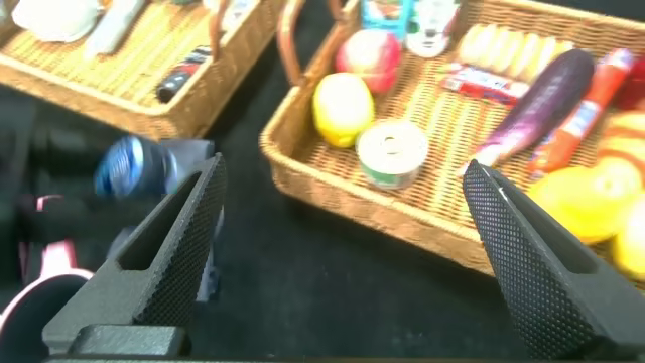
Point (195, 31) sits 48.0 centimetres from the camera.
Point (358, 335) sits 28.2 centimetres from the camera.
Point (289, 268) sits 31.5 centimetres from the camera.
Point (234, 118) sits 40.9 centimetres from the camera.
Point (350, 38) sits 36.3 centimetres from the camera.
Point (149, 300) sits 7.1 centimetres from the camera.
